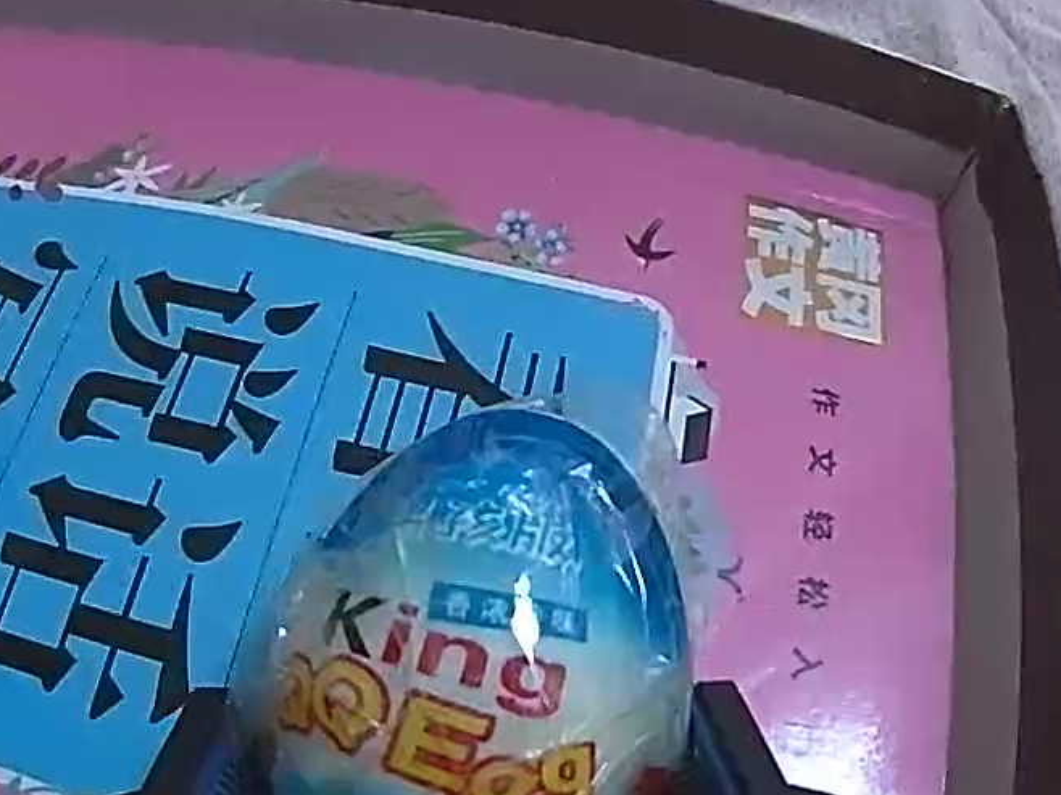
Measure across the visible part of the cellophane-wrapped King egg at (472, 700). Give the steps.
Physical size ≈ 4.9 cm
Endpoints: (257, 640), (678, 758)
Apparent size = √((678 - 257)² + (758 - 640)²) = 437 px
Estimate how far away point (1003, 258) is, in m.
0.178
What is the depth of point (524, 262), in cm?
18.6
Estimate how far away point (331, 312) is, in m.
0.179
